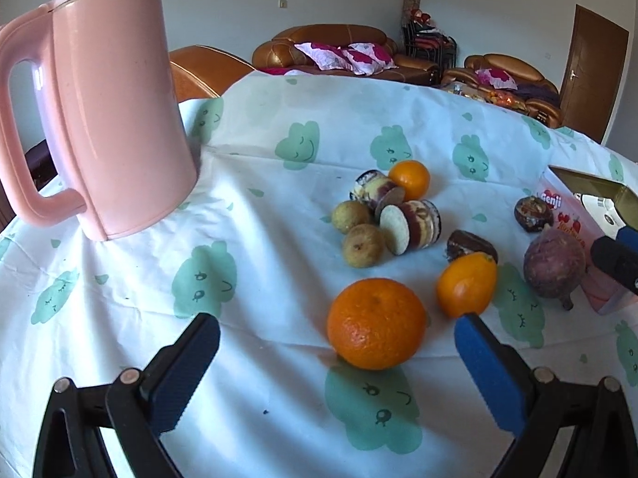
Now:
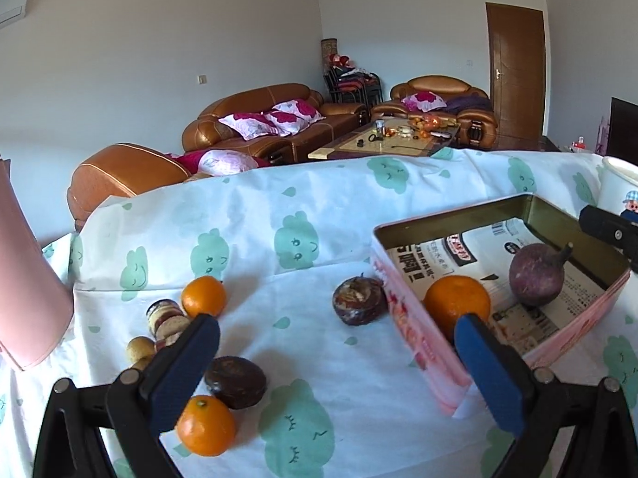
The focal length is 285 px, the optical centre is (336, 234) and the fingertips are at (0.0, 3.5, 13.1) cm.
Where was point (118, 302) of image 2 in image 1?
[281, 169]
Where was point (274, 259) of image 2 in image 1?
[454, 167]
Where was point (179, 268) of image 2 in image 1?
[357, 151]
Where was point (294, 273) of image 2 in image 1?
[474, 182]
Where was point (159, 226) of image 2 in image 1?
[334, 108]
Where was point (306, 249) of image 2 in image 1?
[478, 166]
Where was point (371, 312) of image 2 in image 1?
[545, 224]
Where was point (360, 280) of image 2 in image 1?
[537, 199]
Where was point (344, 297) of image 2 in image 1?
[528, 207]
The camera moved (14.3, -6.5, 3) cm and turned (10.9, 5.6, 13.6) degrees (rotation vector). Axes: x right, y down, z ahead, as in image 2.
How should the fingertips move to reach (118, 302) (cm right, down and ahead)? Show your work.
Same point in image 1: (281, 169)
Lens distortion: too large to triangulate
Estimated depth ≈ 22.5 cm
Right of the camera ≈ -22.6 cm
Down from the camera ≈ 7.0 cm
Offset = (right, down, depth) - fingertips = (-22.6, 7.0, 22.5) - (0.0, 3.5, 13.1) = (-22.6, 3.5, 9.4) cm
If I closed now, would that point be between the fingertips? no
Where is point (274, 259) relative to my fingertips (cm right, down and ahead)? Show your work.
Same point in image 1: (454, 167)
Lens distortion: too large to triangulate
Estimated depth ≈ 26.9 cm
Right of the camera ≈ -6.0 cm
Down from the camera ≈ 2.4 cm
Offset = (right, down, depth) - fingertips = (-6.0, 2.4, 26.9) - (0.0, 3.5, 13.1) = (-6.0, -1.1, 13.8) cm
If I closed now, would that point be between the fingertips? no
